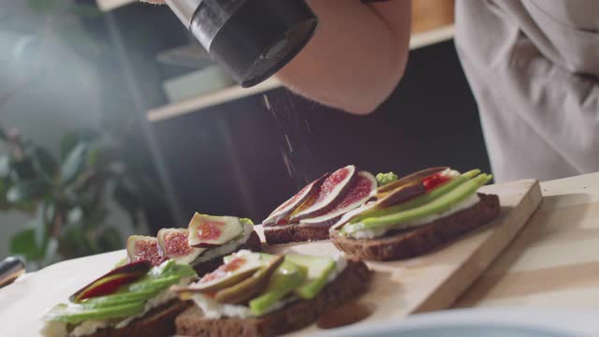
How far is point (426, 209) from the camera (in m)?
0.599
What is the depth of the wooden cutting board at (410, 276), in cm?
55.5
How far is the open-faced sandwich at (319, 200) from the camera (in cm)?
71.6
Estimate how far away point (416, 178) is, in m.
0.619
